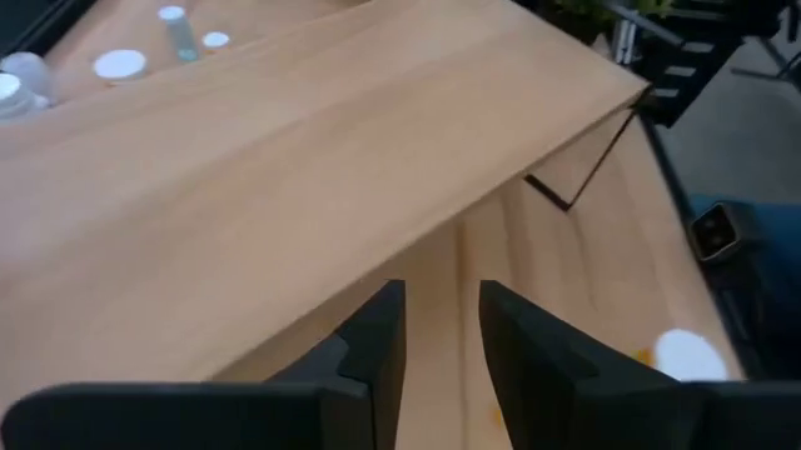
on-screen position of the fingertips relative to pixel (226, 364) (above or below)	above
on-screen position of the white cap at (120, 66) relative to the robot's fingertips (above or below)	above
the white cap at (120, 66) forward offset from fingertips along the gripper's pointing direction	0.306 m
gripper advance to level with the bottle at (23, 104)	0.249 m
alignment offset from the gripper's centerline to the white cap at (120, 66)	left 0.276 m / up 0.070 m
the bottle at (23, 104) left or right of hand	left
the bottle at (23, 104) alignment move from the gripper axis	left 0.326 m / up 0.039 m
